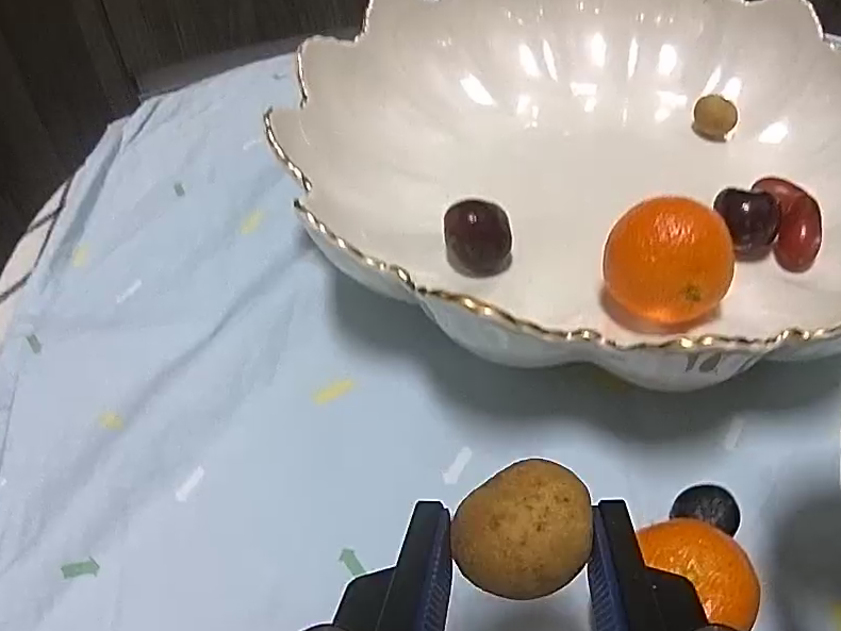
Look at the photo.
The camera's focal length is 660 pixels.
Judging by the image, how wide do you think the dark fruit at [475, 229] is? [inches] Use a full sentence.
Width-wise, the dark fruit at [475, 229] comes in at 1.0 inches.
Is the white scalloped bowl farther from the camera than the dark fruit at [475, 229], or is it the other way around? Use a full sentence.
Checking the white scalloped bowl against the dark fruit at [475, 229], the farther from the camera turns out to be the white scalloped bowl.
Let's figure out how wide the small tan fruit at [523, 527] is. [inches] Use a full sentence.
The small tan fruit at [523, 527] measures 1.1 inches across.
